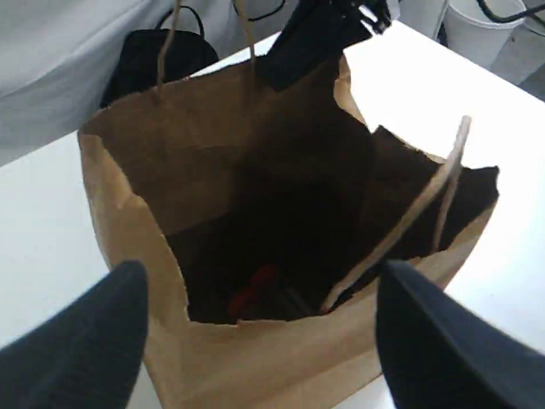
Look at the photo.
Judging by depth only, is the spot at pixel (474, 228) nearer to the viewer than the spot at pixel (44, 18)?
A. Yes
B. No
A. Yes
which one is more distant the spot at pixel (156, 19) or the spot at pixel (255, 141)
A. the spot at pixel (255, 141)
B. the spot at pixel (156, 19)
B. the spot at pixel (156, 19)
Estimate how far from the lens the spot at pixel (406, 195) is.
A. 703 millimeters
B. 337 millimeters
B. 337 millimeters
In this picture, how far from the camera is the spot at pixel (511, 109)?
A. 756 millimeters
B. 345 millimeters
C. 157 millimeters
A. 756 millimeters
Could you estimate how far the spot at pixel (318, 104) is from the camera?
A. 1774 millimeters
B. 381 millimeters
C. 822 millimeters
B. 381 millimeters
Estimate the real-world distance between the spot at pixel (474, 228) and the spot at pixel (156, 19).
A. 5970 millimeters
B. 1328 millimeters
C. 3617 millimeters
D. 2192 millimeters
B. 1328 millimeters
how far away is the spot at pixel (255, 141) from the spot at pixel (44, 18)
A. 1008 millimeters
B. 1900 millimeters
A. 1008 millimeters
